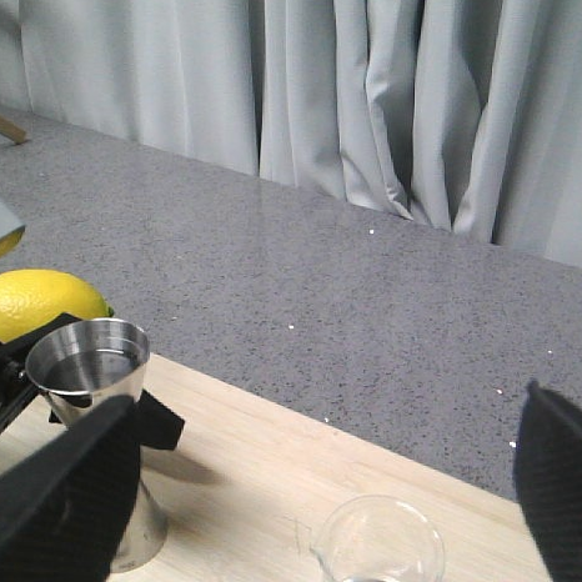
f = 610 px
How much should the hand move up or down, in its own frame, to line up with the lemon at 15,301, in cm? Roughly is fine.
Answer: It's 8 cm down.
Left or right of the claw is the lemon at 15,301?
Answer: Left!
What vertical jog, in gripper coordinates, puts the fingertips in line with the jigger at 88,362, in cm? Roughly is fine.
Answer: Shift 6 cm down.
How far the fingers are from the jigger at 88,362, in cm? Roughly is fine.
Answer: About 18 cm.
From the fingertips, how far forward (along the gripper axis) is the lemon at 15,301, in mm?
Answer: Looks like 242 mm.
